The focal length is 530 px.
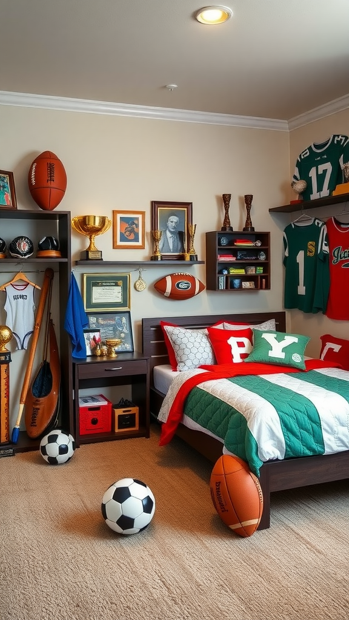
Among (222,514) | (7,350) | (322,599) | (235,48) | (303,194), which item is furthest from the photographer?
(303,194)

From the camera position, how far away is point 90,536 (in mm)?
2660

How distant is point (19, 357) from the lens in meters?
4.23

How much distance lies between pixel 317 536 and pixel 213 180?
10.3 feet

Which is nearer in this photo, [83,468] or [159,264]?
[83,468]

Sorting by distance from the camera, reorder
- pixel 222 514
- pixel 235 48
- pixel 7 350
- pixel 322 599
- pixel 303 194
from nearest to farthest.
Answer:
pixel 322 599
pixel 222 514
pixel 235 48
pixel 7 350
pixel 303 194

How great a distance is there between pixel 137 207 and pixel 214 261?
31.7 inches

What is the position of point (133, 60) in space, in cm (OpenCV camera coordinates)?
(-26, -162, 344)

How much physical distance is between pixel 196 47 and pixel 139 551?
286cm

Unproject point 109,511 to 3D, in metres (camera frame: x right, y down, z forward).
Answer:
(-0.32, 0.99, 2.61)

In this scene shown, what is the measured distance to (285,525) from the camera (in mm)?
2795

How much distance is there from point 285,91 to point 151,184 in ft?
4.25

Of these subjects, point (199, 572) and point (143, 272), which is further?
point (143, 272)

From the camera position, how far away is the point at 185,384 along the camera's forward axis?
12.0 feet

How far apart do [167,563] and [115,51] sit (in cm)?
291

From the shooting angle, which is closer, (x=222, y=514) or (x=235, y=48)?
(x=222, y=514)

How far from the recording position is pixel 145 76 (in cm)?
372

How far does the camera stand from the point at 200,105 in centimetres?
443

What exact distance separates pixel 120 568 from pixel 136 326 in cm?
242

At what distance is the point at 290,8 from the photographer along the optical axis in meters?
2.84

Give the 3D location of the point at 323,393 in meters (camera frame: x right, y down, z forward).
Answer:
(0.87, 0.49, 3.10)

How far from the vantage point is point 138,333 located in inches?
180

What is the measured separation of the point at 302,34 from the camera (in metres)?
3.13
